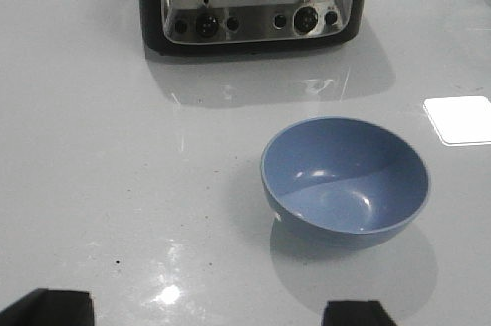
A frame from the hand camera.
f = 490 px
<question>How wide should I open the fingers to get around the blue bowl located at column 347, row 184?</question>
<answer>Around 13.1 centimetres, I'd say.</answer>
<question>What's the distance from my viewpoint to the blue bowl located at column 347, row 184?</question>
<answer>45.2 centimetres.</answer>
